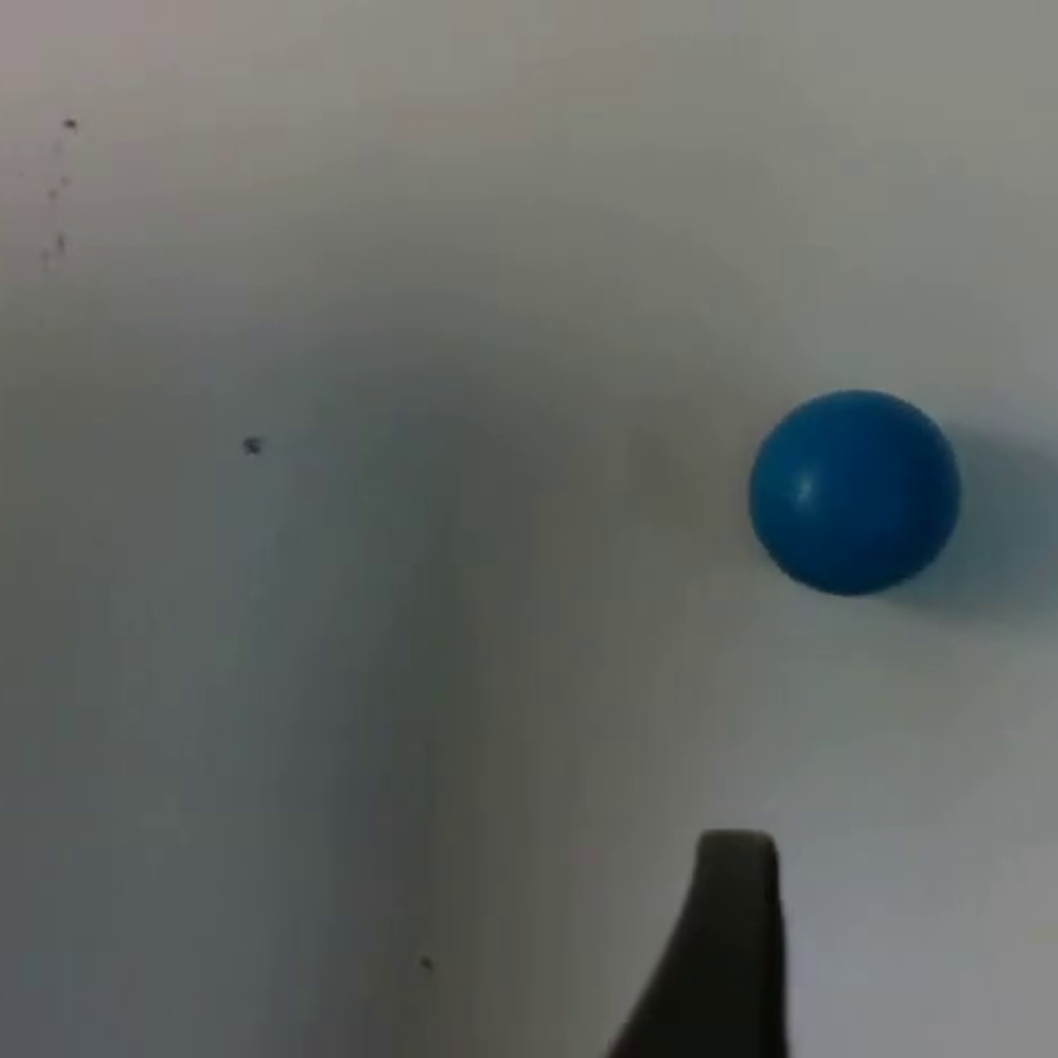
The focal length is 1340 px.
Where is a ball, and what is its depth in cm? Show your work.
Location: (851, 492)
Opposite edges: (748, 493), (959, 493)
Size in the image = 959 - 748 = 211 px
Physical size ~ 4.3 cm
Depth = focal length * physical size / size in the image = 1340 * 4.3 / 211 = 27.3 cm
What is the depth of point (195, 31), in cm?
31.8
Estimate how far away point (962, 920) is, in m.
0.30
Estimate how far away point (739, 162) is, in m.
0.32
